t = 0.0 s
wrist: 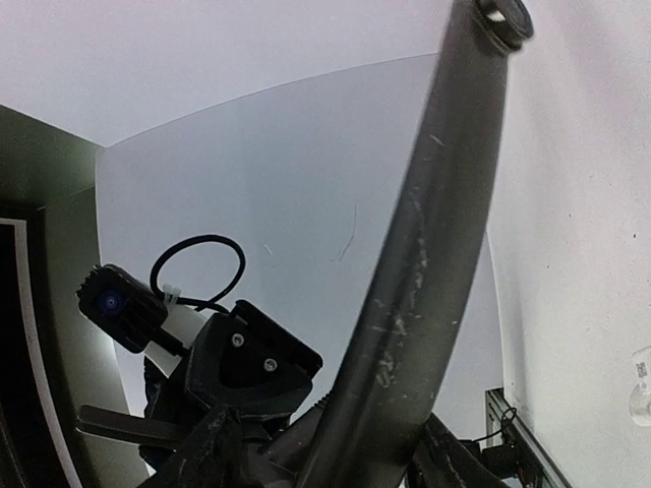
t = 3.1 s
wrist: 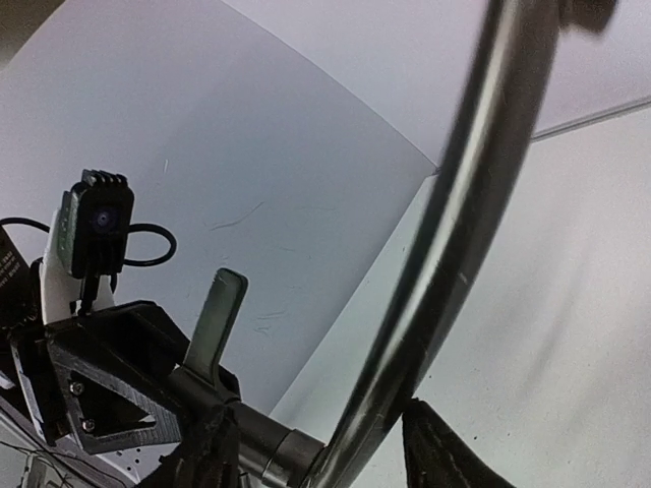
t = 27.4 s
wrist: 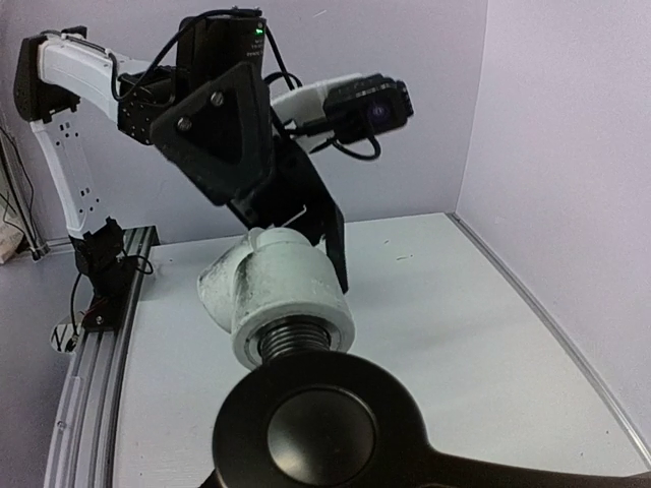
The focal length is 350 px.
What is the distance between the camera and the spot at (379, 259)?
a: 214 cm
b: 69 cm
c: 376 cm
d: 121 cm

b

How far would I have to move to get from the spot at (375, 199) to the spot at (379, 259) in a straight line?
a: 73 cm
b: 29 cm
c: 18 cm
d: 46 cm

c

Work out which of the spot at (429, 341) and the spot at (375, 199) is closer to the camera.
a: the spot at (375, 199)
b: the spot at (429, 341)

b

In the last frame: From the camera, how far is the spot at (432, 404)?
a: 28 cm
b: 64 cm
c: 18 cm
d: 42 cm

d

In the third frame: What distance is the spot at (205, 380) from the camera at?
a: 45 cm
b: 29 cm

a

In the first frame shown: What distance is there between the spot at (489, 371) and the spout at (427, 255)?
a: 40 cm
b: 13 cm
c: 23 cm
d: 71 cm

d

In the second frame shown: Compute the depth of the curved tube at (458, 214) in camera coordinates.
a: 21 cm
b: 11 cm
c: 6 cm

c

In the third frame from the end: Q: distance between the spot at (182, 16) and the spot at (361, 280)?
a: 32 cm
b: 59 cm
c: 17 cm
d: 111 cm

b

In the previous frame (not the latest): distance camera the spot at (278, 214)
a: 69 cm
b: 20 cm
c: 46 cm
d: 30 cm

a

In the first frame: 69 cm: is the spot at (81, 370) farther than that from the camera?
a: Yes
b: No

a

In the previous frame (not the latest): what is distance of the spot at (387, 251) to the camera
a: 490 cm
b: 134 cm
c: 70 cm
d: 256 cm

c

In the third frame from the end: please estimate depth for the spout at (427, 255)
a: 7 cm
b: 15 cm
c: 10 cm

a

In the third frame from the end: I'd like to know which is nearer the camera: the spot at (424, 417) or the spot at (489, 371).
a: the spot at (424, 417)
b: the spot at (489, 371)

a

